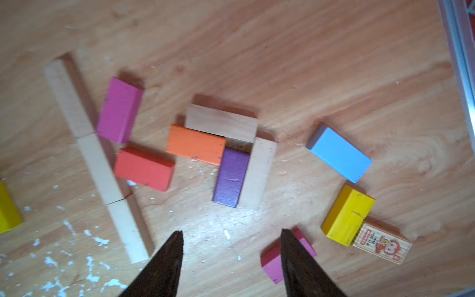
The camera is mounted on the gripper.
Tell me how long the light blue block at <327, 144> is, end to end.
6.5 cm.
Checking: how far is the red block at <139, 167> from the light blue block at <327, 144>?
20.5 cm.
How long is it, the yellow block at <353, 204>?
5.9 cm.
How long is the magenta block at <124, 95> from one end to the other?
6.0 cm.
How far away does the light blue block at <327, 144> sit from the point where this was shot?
17.5 cm.
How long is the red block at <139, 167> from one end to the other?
6.4 cm.
